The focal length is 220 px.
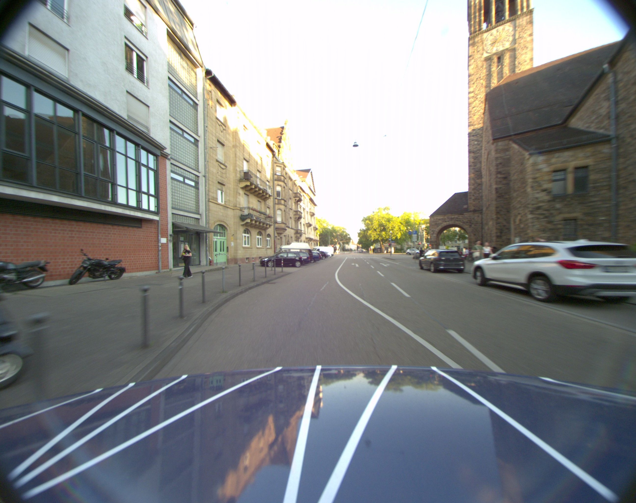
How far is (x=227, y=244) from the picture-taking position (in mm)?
20684

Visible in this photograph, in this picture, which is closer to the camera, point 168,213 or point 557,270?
point 557,270

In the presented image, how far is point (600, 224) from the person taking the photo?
11.7 metres

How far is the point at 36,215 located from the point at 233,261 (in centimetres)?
1352

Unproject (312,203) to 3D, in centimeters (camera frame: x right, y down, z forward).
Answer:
(-180, -1452, 6426)

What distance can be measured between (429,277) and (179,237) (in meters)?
17.9

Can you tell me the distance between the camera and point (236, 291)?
895cm

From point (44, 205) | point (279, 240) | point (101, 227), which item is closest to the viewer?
point (44, 205)

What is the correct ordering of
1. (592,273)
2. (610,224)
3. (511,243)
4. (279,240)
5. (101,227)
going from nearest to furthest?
(592,273)
(101,227)
(610,224)
(511,243)
(279,240)

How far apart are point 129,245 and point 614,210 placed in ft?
81.1

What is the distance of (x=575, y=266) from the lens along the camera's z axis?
5208 millimetres

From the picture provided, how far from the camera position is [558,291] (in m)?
5.35

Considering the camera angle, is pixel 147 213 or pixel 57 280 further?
pixel 147 213

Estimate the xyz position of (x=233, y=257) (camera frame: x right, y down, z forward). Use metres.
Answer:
(-8.21, 0.31, 21.30)

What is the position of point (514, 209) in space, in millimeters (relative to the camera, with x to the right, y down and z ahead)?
(15344, -3453, 17539)

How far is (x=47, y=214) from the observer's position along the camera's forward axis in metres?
8.44

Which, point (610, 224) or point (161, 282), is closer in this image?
point (161, 282)

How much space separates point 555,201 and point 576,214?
44.1 inches

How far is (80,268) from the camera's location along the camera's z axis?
870 centimetres

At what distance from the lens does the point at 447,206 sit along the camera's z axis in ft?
119

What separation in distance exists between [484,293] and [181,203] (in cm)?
1805

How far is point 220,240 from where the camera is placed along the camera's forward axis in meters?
19.9

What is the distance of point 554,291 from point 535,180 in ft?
37.5
